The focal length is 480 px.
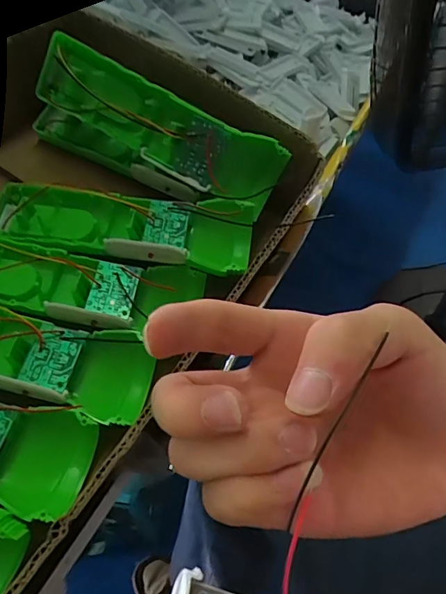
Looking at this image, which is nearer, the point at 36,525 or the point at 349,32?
the point at 36,525

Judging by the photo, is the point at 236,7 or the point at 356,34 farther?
the point at 356,34

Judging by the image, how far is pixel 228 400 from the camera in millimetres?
137

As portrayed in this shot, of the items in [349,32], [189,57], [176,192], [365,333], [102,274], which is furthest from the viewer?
[349,32]

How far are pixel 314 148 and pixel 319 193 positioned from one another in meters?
0.05

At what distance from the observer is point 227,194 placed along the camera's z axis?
0.976ft

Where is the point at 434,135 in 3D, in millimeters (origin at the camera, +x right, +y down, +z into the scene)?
(356, -272, 803)

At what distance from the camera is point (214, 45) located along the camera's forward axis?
429 millimetres

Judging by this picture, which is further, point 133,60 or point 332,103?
point 332,103

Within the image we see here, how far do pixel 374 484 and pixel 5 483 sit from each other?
6.71 inches

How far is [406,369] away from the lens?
165 millimetres

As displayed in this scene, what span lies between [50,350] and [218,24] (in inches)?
13.27

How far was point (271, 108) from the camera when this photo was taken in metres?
0.42

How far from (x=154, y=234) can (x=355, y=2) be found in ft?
1.47

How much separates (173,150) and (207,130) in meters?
0.03

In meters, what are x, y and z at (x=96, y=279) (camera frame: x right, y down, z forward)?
(-0.074, -0.010, 0.278)

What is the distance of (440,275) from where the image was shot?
125.8 centimetres

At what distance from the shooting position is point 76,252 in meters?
0.29

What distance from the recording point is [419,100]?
654 millimetres

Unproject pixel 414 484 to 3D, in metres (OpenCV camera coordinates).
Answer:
(0.070, 0.069, 0.176)

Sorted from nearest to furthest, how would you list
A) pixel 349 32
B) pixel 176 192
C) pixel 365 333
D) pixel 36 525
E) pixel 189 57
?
pixel 365 333
pixel 36 525
pixel 176 192
pixel 189 57
pixel 349 32

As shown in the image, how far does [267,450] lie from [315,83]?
39.4 cm
